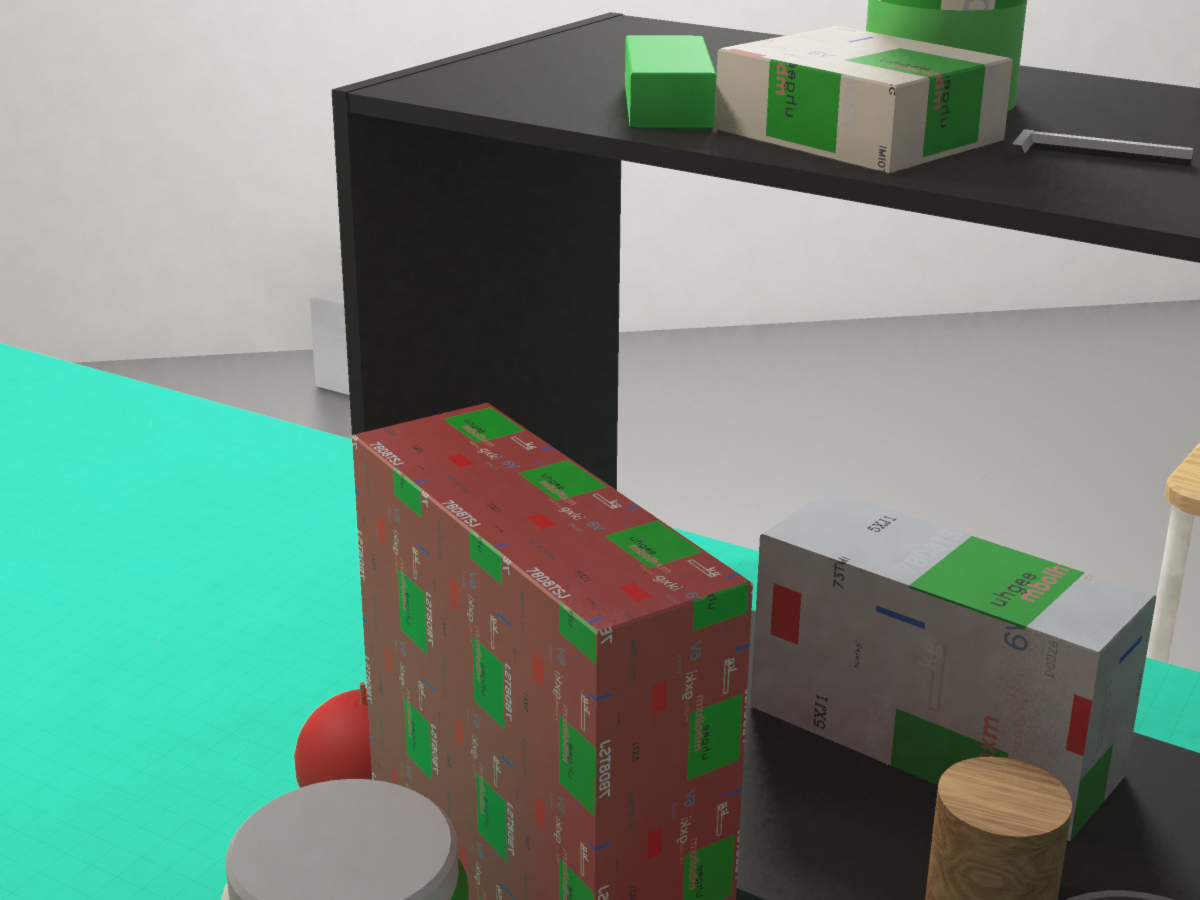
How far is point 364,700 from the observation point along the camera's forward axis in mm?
725

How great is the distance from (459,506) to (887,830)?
28.4 cm

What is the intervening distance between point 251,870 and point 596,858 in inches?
4.23

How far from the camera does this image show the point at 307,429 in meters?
1.132

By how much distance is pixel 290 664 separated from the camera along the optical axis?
0.863 m

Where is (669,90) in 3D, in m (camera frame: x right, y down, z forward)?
(0.025, -0.130, 0.604)

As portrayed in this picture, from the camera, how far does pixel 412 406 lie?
74.5 cm

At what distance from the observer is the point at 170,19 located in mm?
3345

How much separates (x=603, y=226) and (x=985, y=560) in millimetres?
256

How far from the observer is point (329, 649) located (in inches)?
34.52

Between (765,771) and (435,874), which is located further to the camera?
(765,771)

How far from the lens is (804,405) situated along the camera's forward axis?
342.8 centimetres

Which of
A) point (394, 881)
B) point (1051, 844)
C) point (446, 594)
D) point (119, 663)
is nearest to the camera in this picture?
point (394, 881)

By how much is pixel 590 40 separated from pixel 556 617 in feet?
1.131

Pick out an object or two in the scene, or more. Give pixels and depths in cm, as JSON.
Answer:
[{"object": "hex key", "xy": [1099, 148], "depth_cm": 57.8}, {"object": "block", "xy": [669, 82], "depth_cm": 60.3}]

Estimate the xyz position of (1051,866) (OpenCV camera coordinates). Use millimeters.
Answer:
(176, 162, 647)

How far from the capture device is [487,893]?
23.77 inches

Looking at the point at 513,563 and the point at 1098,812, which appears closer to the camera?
the point at 513,563
